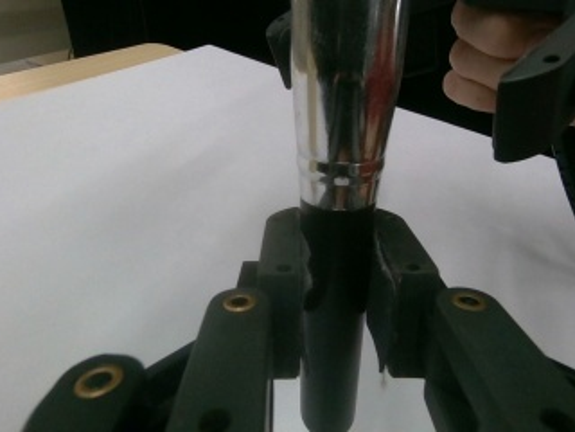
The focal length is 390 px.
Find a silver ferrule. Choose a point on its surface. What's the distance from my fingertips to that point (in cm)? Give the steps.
Where the fingertips would meet: pixel (328, 241), depth ≈ 11.4 cm
Silver ferrule: pixel (349, 31), depth ≈ 6.2 cm
Forward = object depth − fingertip depth = 6.2 − 11.4 = -5.2 cm
Right of the fingertips ≈ -0.1 cm
Down from the fingertips ≈ -3.7 cm
Distance = √(forward² + right² + down²) = √((-5.2)² + (-0.1)² + (-3.7)²) = 6.4 cm
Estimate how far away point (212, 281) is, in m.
0.225
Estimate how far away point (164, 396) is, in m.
0.063
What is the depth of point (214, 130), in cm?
36.6
